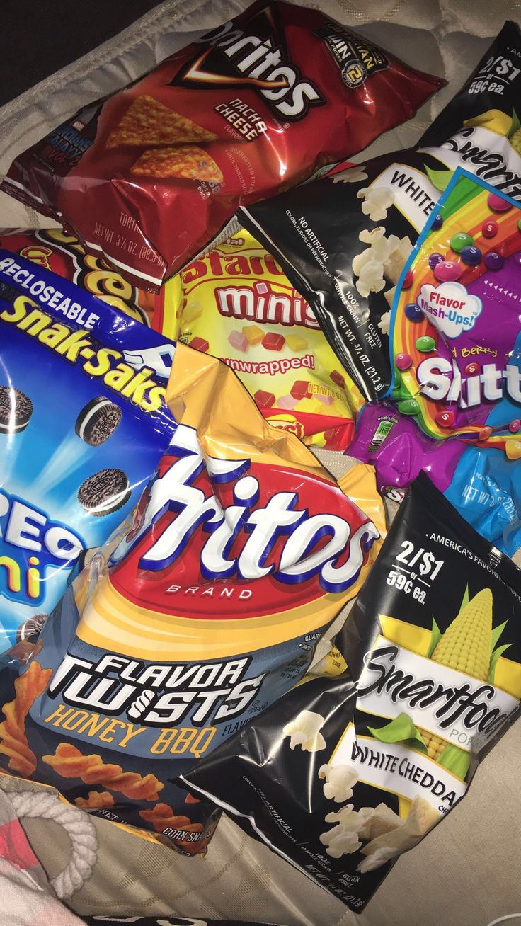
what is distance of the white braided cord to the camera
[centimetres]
About 55.9 cm.
